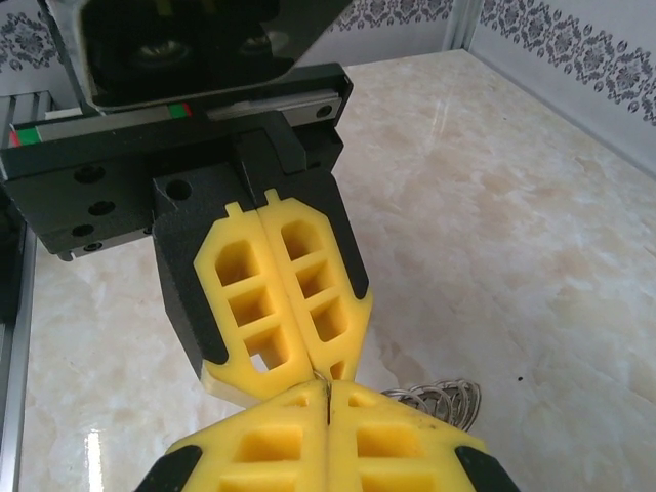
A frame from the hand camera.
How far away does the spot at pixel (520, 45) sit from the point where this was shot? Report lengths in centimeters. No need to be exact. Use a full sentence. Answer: Relative to the camera, the spot at pixel (520, 45) sits at a depth of 68 centimeters.
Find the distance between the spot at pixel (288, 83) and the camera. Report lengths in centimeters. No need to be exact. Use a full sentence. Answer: Measured from the camera, the spot at pixel (288, 83) is 12 centimeters away.
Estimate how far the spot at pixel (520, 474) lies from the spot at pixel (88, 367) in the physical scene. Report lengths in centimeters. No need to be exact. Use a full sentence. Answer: The direct distance between the spot at pixel (88, 367) and the spot at pixel (520, 474) works out to 33 centimeters.
